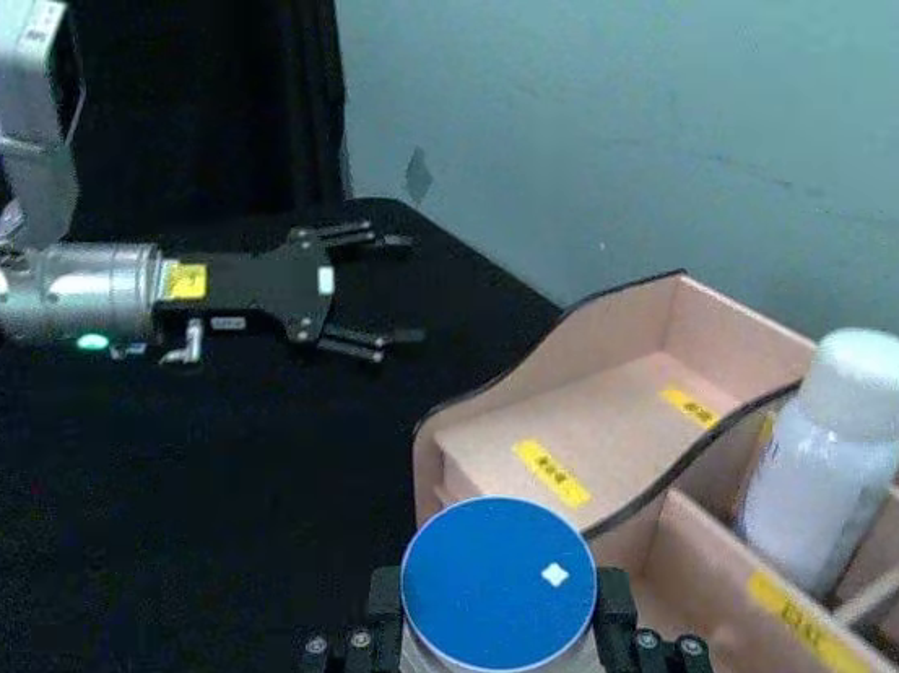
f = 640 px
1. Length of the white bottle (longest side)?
About 9.8 cm.
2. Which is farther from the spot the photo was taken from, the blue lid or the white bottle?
The white bottle.
